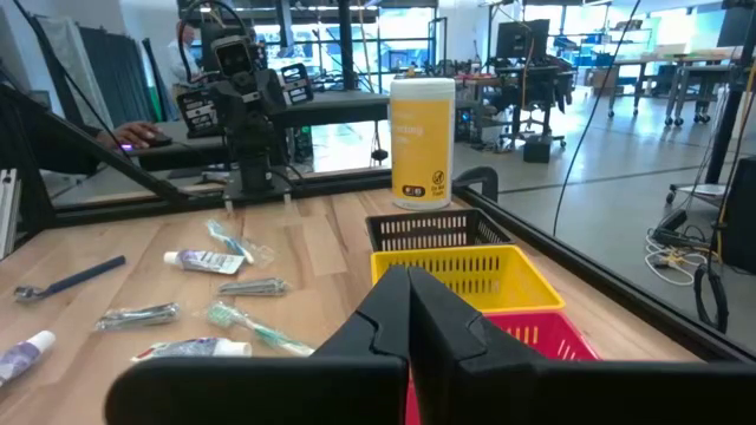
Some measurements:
<question>is the gripper right of the black basket seen at (x=461, y=228)
Yes or no?</question>
<answer>no</answer>
<question>How far does the TCP still need to travel forward to reach the level of the tube seen at (x=193, y=260)? Roughly is fine.</question>
<answer>13 inches</answer>
<question>For alignment with the white lid seen at (x=43, y=340), how should the TCP move across and up or down in its own frame? Roughly is fine.</question>
<answer>left: 12 inches / down: 7 inches</answer>
<question>Side offset from my fingertips to the tube seen at (x=193, y=260)? Roughly is fine.</question>
<answer>left: 10 inches</answer>
<question>How far to go forward till I'm level with the white lid seen at (x=43, y=340)? Roughly is fine.</question>
<answer>7 inches</answer>
